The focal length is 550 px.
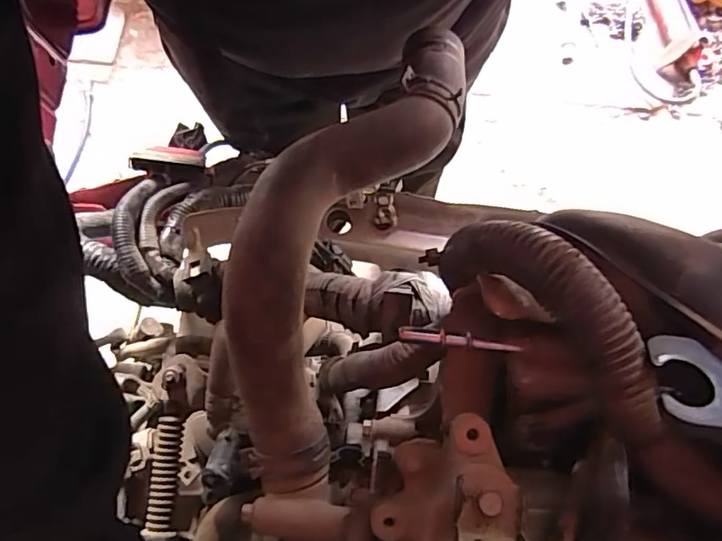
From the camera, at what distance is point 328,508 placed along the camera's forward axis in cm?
30.9

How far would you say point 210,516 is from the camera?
1.179 ft

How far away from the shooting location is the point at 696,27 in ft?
4.767

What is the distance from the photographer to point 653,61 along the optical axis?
58.14 inches

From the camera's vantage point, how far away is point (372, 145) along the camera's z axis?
310mm

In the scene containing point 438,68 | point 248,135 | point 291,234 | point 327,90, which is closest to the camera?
point 291,234

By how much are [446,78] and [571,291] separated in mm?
185

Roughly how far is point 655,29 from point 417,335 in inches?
63.31

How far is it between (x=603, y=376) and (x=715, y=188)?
1.544m

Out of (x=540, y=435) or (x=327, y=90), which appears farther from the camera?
(x=327, y=90)

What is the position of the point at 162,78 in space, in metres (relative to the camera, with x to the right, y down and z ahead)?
(-0.553, -0.534, 1.532)

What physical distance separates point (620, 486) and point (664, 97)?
60.90 inches

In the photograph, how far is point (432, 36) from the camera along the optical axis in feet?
1.158

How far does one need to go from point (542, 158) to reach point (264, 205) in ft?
4.174

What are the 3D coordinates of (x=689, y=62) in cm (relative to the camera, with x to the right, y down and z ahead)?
(85.8, -54.3, 143.8)

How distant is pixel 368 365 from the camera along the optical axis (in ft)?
1.093

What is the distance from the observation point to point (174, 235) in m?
0.502

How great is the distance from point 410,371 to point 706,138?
1.523 meters

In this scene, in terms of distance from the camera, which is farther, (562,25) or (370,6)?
(562,25)

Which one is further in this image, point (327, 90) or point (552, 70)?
point (552, 70)

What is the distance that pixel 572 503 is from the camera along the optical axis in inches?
8.34

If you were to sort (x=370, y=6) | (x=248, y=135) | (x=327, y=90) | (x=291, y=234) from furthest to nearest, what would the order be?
(x=248, y=135), (x=327, y=90), (x=370, y=6), (x=291, y=234)

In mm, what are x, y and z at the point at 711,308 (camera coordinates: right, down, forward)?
(136, 15, 214)
